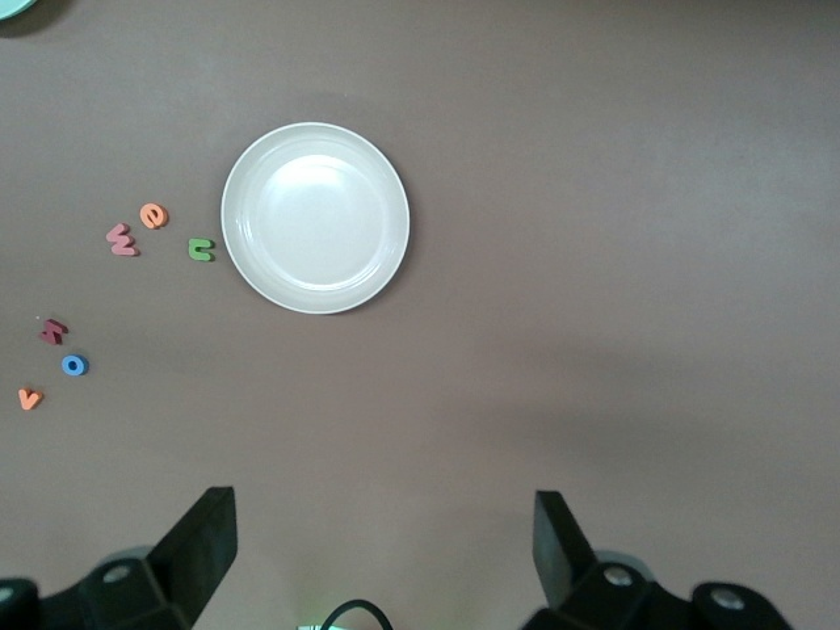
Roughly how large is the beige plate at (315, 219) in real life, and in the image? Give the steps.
Real size ~ 20.1 cm
Edge pixels: (228, 175), (402, 262)
Apparent size = sqrt((402 - 228)**2 + (262 - 175)**2) = 195 px
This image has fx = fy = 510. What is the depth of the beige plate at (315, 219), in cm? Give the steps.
Depth = focal length * real size / apparent size = 510 * 20.1 / 195 = 52.6 cm
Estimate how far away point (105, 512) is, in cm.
63.5
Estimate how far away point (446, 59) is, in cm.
52.3
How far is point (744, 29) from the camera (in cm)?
51.6
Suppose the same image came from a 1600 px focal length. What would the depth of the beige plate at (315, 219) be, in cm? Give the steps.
Depth = focal length * real size / apparent size = 1600 * 20.1 / 195 = 164.9 cm
